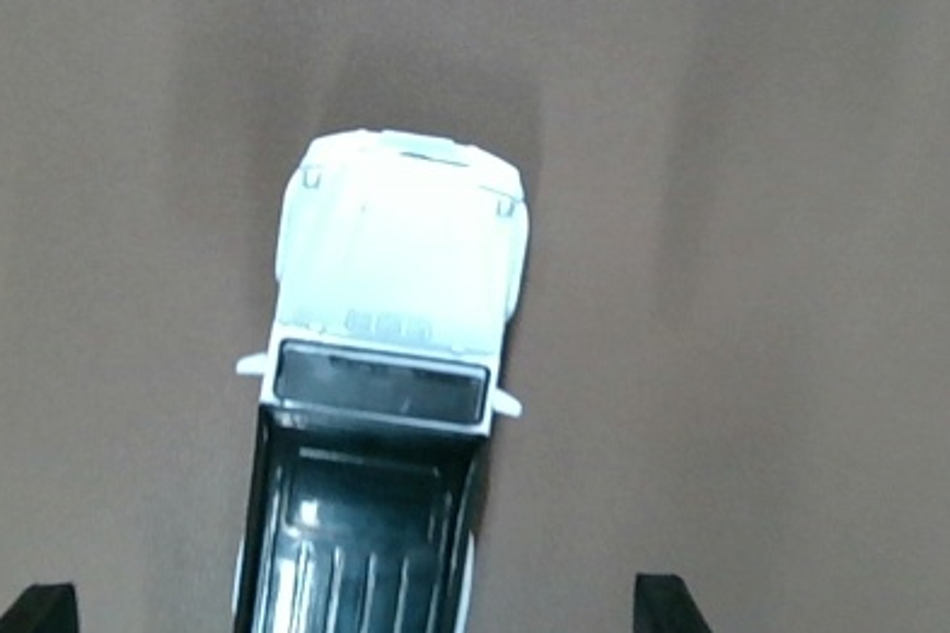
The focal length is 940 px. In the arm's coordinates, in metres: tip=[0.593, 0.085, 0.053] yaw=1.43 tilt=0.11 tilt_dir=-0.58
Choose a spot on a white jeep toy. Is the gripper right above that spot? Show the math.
White jeep toy: pixel (390, 453)
Spot straight below the gripper: (370, 555)
Error right in the picture ≈ 0.004 m
Error up in the picture ≈ 0.020 m
Picture right, in the arm's axes = (cos(yaw), sin(yaw)) = (cos(1.43), sin(1.43)) = (0.140, 0.990)
Picture up, in the arm's axes = (-sin(yaw), cos(yaw)) = (-0.990, 0.140)
Move = error right × picture right + error up × picture up = 0.004 × (0.140, 0.990) + 0.020 × (-0.990, 0.140) = (-0.019, 0.007) m
New position = tip + move = (0.593, 0.085) + (-0.019, 0.007) = (0.574, 0.092) m
Length of the move = √((-0.019)² + 0.007²) = 0.02025 m
Lined up (within 0.02 m)? 0.02025 ≥ 0.02, so no
